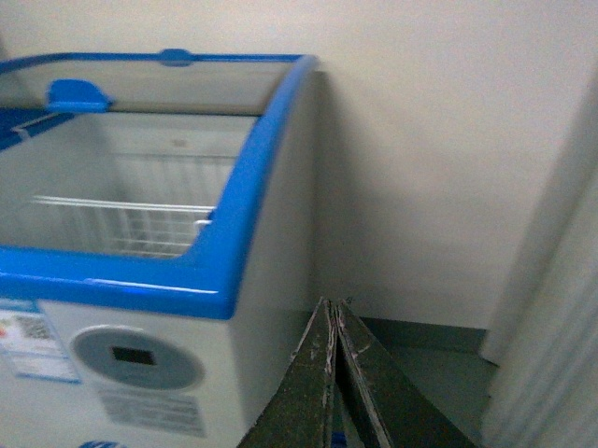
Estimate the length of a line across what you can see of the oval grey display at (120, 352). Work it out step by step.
Actual size ≈ 9.9 cm
Opposite edges: (77, 336), (197, 381)
Size in the image = √((197 − 77)² + (381 − 336)²) = 128 px
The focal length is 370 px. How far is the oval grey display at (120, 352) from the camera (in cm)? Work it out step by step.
Depth = focal length × actual size / size in the image = 370 × 9.9 / 128 = 28.6 cm
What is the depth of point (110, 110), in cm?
47.5
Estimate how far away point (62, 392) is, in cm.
33.6
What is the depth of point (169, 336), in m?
0.27
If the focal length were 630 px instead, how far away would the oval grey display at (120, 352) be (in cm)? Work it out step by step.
Depth = focal length × actual size / size in the image = 630 × 9.9 / 128 = 48.7 cm
